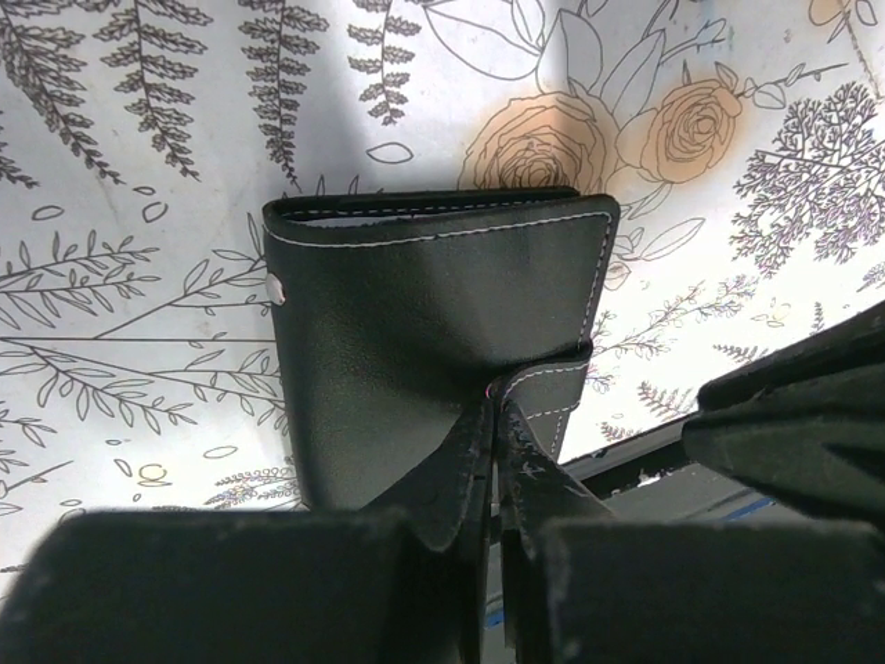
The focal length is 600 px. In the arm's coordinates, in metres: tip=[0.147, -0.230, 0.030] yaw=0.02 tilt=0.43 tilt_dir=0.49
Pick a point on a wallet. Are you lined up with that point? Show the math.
Wallet: pixel (436, 284)
Spot straight below the gripper: (463, 359)
Error right in the picture ≈ -0.010 m
Error up in the picture ≈ 0.038 m
Picture right, in the arm's axes = (cos(yaw), sin(yaw)) = (cos(0.02), sin(0.02)) = (1.000, 0.020)
Picture up, in the arm's axes = (-sin(yaw), cos(yaw)) = (-0.020, 1.000)
Move = error right × picture right + error up × picture up = -0.010 × (1.000, 0.020) + 0.038 × (-0.020, 1.000) = (-0.011, 0.038) m
New position = tip + move = (0.147, -0.230) + (-0.011, 0.038) = (0.136, -0.192) m
Length of the move = √((-0.011)² + 0.038²) = 0.040 m
Lined up (within 0.02 m)? 0.040 ≥ 0.02, so no
